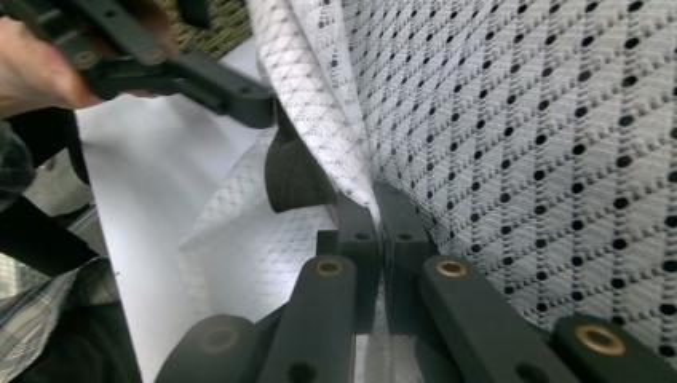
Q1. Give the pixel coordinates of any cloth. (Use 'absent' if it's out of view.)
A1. (518, 120)

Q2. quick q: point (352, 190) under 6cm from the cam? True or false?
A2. false

